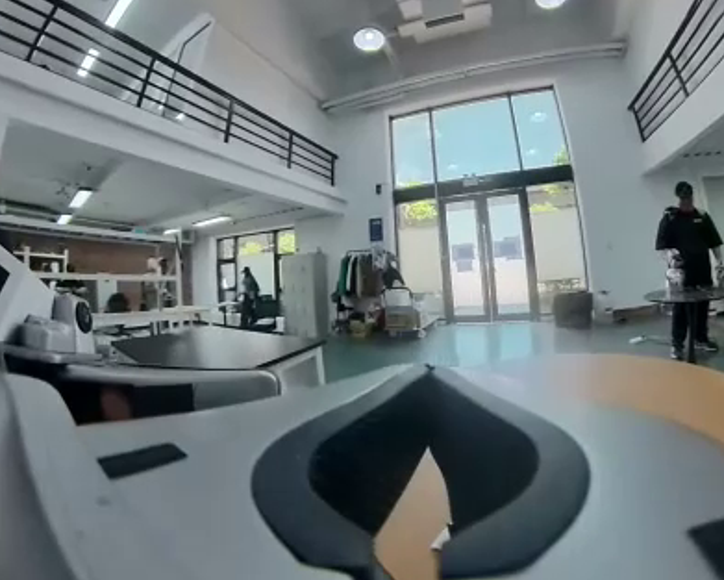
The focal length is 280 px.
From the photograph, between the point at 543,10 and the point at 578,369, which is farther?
the point at 543,10

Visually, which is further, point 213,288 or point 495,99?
point 213,288

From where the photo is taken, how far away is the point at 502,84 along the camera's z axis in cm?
354.1

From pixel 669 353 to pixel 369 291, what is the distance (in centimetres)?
420.8

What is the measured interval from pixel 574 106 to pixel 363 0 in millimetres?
3978

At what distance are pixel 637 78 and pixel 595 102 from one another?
2.655 ft

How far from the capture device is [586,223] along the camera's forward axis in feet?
10.528

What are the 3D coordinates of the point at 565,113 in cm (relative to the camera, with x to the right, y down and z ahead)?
(318.6, -277.4, 308.3)

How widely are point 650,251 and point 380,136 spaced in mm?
5121

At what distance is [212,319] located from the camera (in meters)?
6.844

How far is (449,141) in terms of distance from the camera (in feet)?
14.336

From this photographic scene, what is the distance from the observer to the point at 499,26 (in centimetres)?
315.1

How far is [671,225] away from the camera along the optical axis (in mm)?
1438

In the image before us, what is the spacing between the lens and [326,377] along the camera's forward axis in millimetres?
3268

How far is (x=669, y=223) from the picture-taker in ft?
4.751

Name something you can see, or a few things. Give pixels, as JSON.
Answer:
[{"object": "table", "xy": [702, 430]}]

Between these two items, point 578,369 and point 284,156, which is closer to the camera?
point 578,369

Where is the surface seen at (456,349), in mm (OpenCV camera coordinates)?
(1180, 797, 3491)
